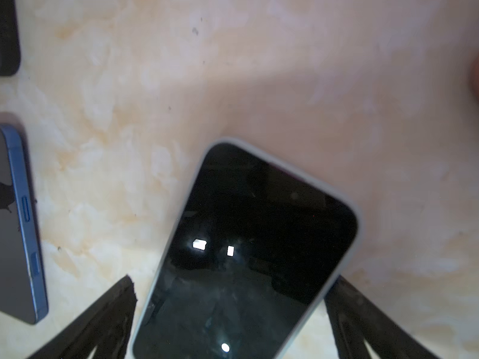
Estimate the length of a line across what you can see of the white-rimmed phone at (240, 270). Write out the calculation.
Physical span ≈ 7.8 cm
Edge pixels: (169, 241), (318, 303)
Span in pixels = √((318 - 169)² + (303 - 241)²) = 161 px
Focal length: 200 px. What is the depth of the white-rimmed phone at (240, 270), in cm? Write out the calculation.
Depth = focal length × physical span / span in pixels = 200 × 7.8 / 161 = 9.7 cm
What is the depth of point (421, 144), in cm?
7.9
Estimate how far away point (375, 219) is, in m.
0.087
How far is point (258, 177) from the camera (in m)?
0.092
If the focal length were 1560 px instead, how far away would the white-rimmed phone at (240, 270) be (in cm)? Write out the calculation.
Depth = focal length × physical span / span in pixels = 1560 × 7.8 / 161 = 75.6 cm
